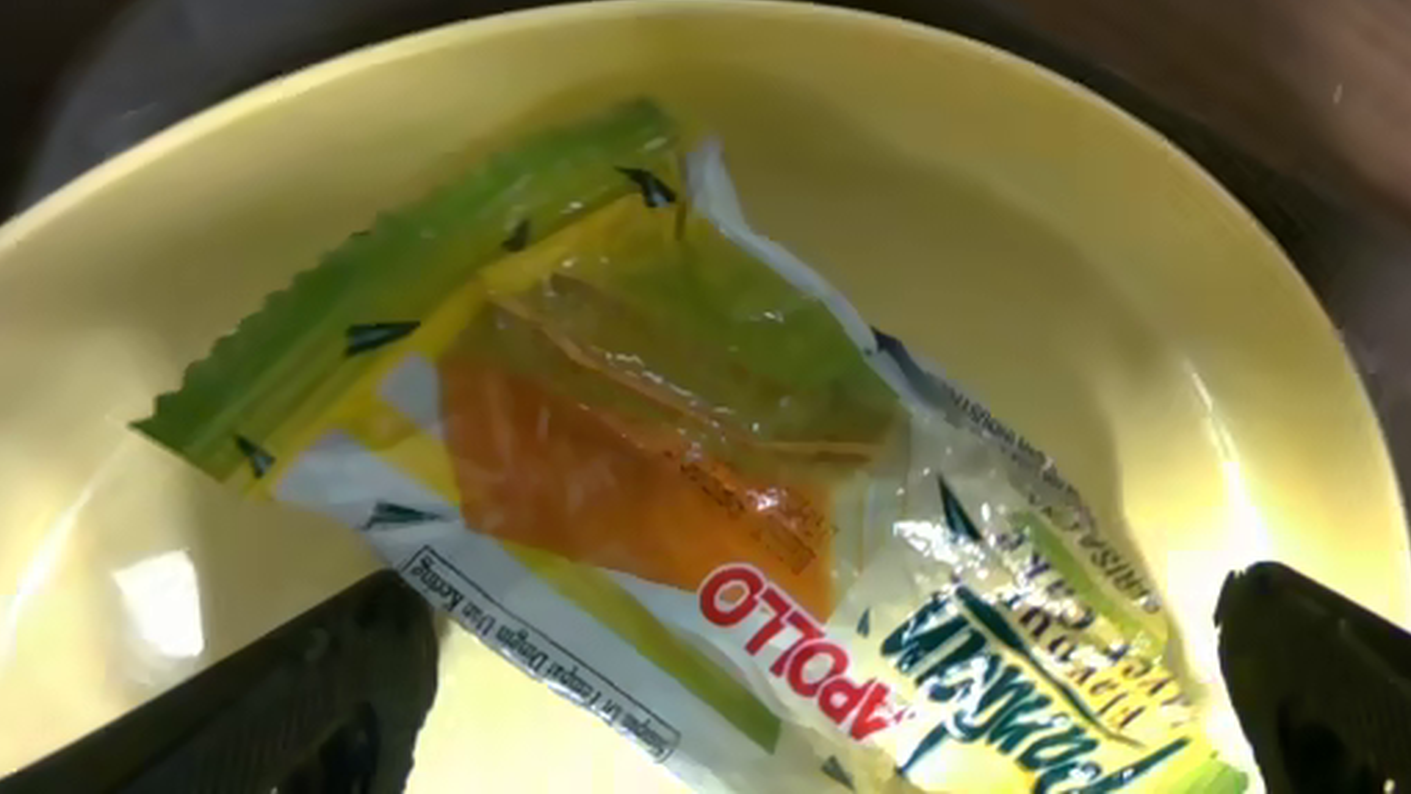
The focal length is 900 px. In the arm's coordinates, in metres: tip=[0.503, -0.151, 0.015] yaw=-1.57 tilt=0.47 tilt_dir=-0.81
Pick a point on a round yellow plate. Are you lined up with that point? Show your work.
Round yellow plate: pixel (1144, 297)
Going straight down, the gripper lands at: (803, 604)
Offset right in the image ~ 0.045 m
Offset up in the image ~ 0.032 m
Image right, in the arm's axes = (cos(yaw), sin(yaw)) = (cos(-1.57), sin(-1.57)) = (0.001, -1.000)
Image up, in the arm's axes = (-sin(yaw), cos(yaw)) = (1.000, 0.001)
Move = offset right * image right + offset up * image up = 0.045 * (0.001, -1.000) + 0.032 * (1.000, 0.001) = (0.032, -0.045) m
New position = tip + move = (0.503, -0.151) + (0.032, -0.045) = (0.535, -0.196) m
Length of the move = sqrt(0.032**2 + (-0.045)**2) = 0.055 m
Lined up (within 0.02 m)? 0.055 >= 0.02, so no
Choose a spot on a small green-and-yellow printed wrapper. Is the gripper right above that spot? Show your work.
Small green-and-yellow printed wrapper: pixel (676, 463)
Going straight down, the gripper lands at: (803, 604)
Offset right in the image ~ -0.014 m
Offset up in the image ~ 0.018 m
Image right, in the arm's axes = (cos(yaw), sin(yaw)) = (cos(-1.57), sin(-1.57)) = (0.001, -1.000)
Image up, in the arm's axes = (-sin(yaw), cos(yaw)) = (1.000, 0.001)
Move = offset right * image right + offset up * image up = -0.014 * (0.001, -1.000) + 0.018 * (1.000, 0.001) = (0.018, 0.014) m
New position = tip + move = (0.503, -0.151) + (0.018, 0.014) = (0.521, -0.137) m
Length of the move = sqrt(0.018**2 + 0.014**2) = 0.023 m
Lined up (within 0.02 m)? 0.023 >= 0.02, so no
